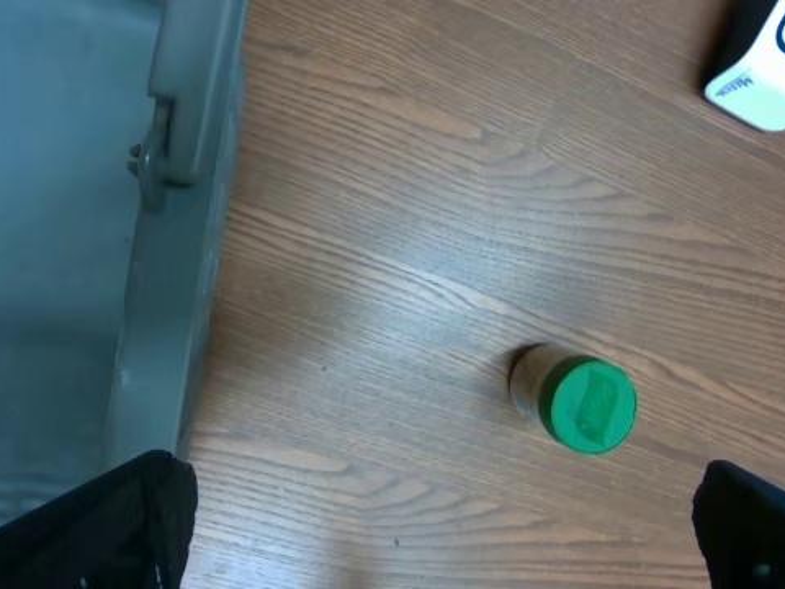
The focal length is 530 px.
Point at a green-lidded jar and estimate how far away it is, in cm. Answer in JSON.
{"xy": [574, 395], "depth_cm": 36.1}
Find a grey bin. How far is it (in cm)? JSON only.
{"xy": [69, 246], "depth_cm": 35.9}
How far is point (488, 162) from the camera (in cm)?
42.7
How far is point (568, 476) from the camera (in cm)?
45.7
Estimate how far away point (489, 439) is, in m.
0.44
